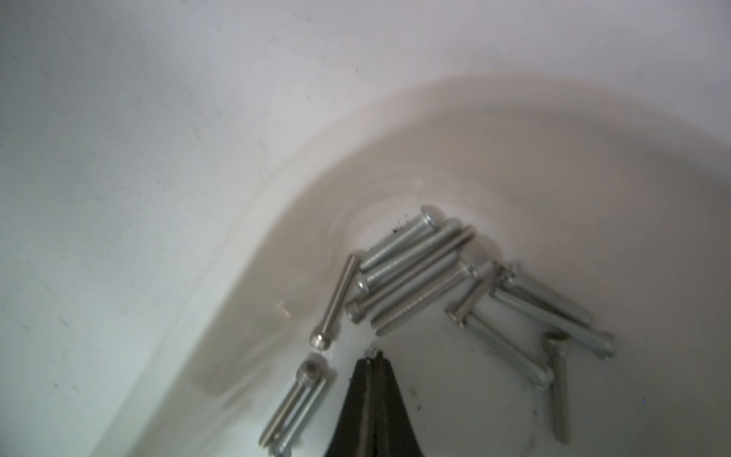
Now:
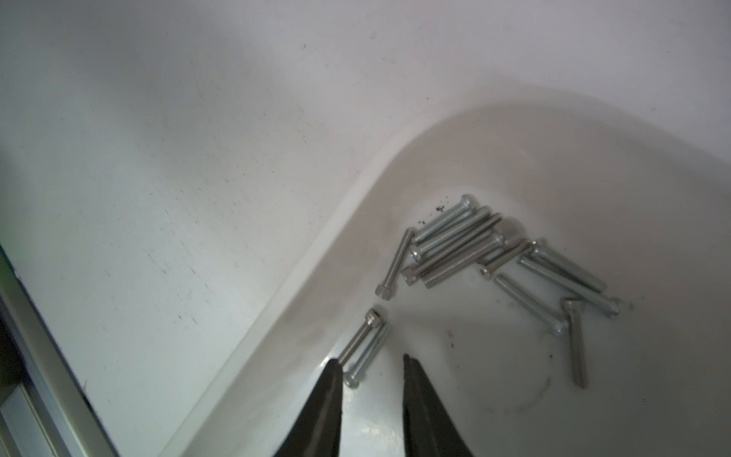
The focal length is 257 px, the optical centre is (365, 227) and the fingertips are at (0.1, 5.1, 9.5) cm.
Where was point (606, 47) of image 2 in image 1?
out of view
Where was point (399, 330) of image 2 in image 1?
[341, 381]
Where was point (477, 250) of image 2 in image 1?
[440, 283]
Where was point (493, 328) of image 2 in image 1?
[463, 380]
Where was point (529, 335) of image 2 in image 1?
[508, 389]
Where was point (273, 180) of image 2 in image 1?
[162, 194]
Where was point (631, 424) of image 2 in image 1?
out of view
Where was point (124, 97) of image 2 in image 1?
out of view
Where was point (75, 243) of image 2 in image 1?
out of view
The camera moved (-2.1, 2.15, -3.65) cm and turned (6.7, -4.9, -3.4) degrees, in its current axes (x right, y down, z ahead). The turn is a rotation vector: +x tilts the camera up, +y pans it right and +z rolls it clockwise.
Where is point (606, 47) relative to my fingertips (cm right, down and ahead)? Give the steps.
Match in image 1: out of view, so can't triangulate
Depth ≈ 13.8 cm
Right of the camera ≈ 13.0 cm
Down from the camera ≈ -9.1 cm
From the fingertips = (right, down, depth) - fingertips = (13.0, -9.1, 13.8) - (0.1, 5.1, 9.5) = (12.9, -14.2, 4.3) cm
Would the fingertips close on that exact spot? no
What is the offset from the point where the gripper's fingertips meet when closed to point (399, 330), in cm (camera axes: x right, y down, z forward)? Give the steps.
Match in image 1: (341, 381)
Lens distortion: small
Corrected for the turn = (341, 381) rotated by (-6.7, 4.9, 3.4) degrees = (351, 423)
Shift in y = 423 - 330 = 93 px
Pixels from centre = 423 - 227 = 196 px
Depth = (focal length * move down - pixels from centre * move ahead) / shift = (257 * 2.15 - 196 * (-3.65)) / 93 = (552.55 - (-715.4)) / 93 = 1267.95 / 93 = 13.6 cm
Right of the camera ≈ 1.8 cm
Down from the camera ≈ 5.1 cm
From the fingertips = (right, down, depth) - fingertips = (1.8, 5.1, 13.6) - (0.1, 5.1, 9.5) = (1.7, 0.0, 4.1) cm
Would the fingertips close on that exact spot? no
